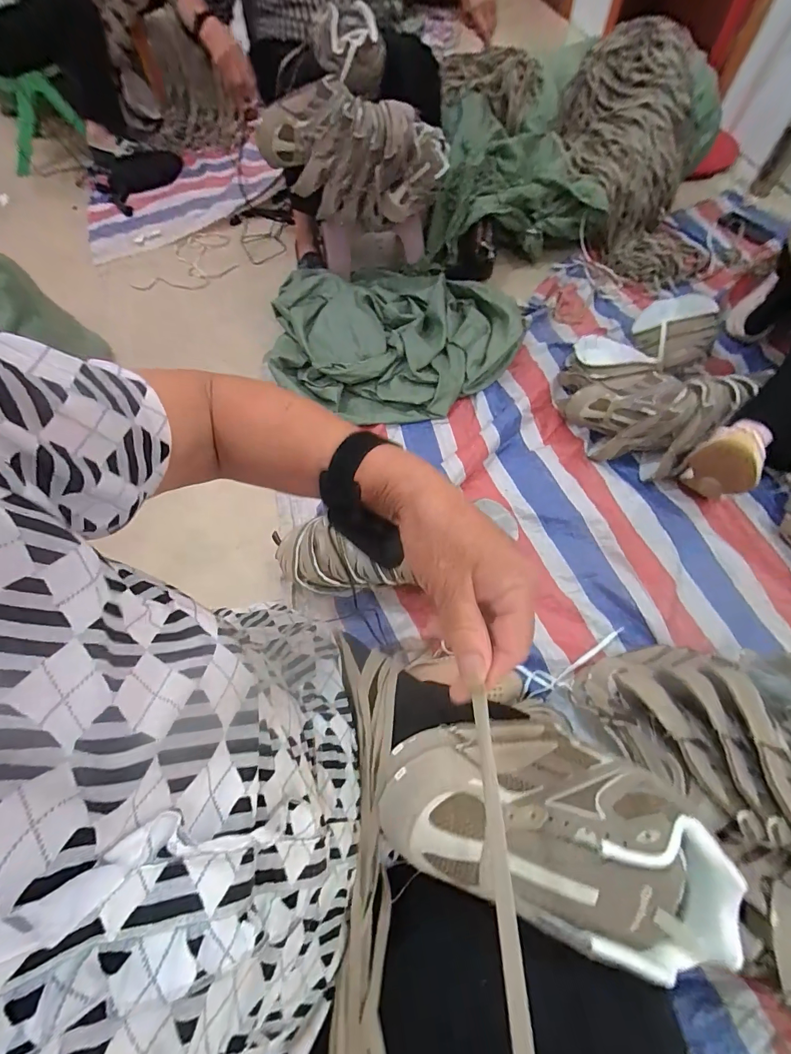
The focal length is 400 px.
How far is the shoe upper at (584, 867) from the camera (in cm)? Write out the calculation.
Edge pixels: (385, 768), (743, 953)
True size ~ 30.3 cm
Size in pixels = sqrt((743 - 385)**2 + (953 - 768)**2) = 403 px
Distance from the camera = focal length * true size / size in pixels = 400 * 30.3 / 403 = 30.1 cm
